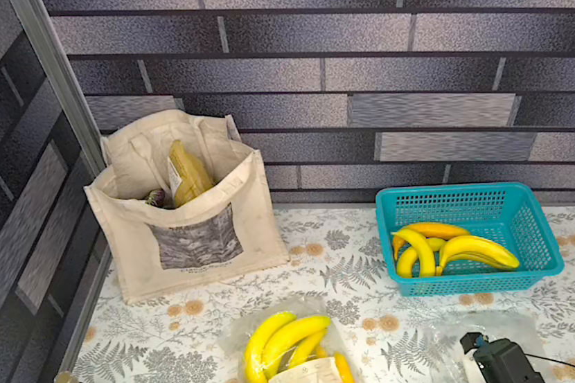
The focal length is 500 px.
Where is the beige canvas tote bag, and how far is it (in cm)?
(233, 229), 98.7 cm
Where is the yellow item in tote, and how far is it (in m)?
(195, 177), 0.957 m
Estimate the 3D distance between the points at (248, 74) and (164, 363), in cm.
59.6
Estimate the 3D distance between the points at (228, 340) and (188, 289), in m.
0.213
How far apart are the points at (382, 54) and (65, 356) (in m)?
0.886
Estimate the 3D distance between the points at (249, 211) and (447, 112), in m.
0.476
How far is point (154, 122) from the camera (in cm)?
105.3
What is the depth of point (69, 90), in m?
0.993
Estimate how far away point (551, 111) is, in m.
1.078
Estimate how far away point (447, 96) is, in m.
1.047
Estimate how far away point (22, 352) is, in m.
0.887
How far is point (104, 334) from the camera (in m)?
1.015
